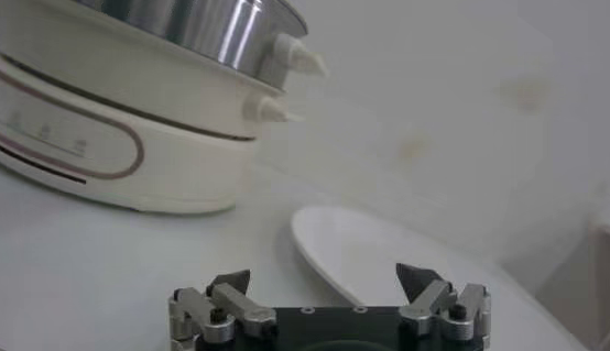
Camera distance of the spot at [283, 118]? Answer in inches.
13.7 inches

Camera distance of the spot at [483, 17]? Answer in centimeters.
65.6 centimeters

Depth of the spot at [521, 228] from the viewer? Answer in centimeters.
70.3 centimeters

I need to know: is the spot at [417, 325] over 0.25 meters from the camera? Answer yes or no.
no

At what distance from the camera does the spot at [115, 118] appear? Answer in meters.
0.286 meters

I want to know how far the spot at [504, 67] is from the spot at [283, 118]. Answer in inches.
20.4 inches

